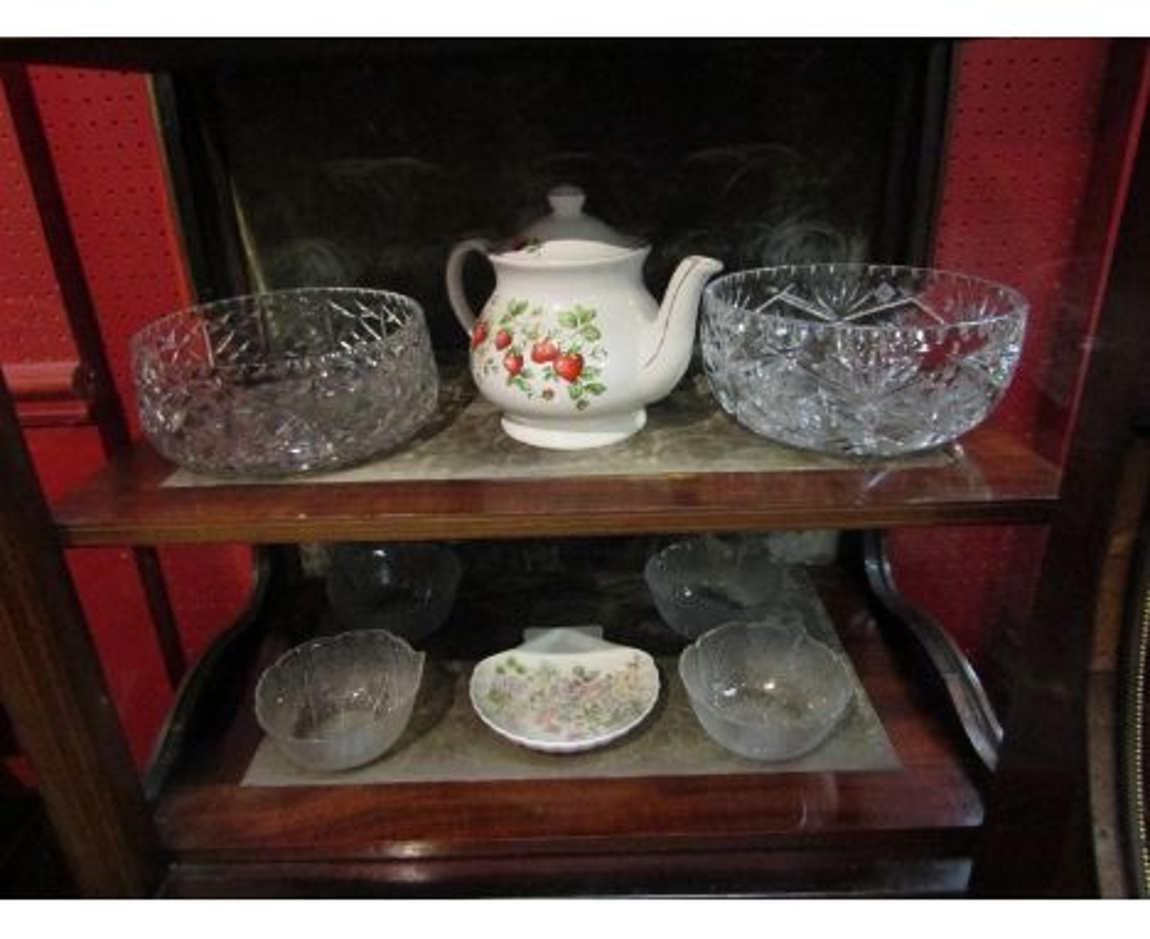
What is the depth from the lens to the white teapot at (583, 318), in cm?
58.2
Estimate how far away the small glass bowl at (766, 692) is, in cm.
82.5
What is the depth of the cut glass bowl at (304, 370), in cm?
60.1
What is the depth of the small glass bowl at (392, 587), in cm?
92.7
